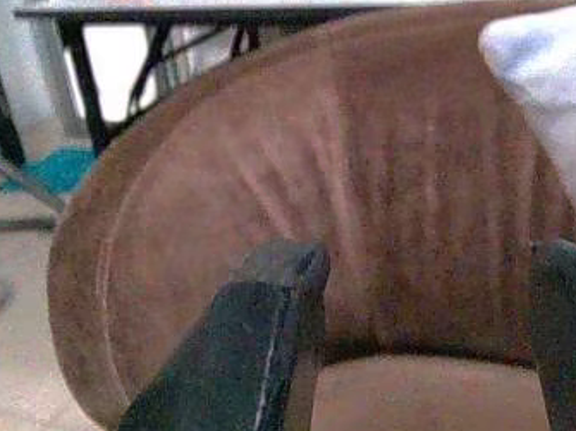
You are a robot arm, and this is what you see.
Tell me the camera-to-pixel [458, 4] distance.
77.8 cm.
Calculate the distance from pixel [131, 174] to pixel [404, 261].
29.6 cm.
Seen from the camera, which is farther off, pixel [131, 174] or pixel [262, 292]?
Pixel [131, 174].
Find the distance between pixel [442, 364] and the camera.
75.8 cm.
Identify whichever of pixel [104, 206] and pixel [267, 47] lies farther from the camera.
Pixel [267, 47].
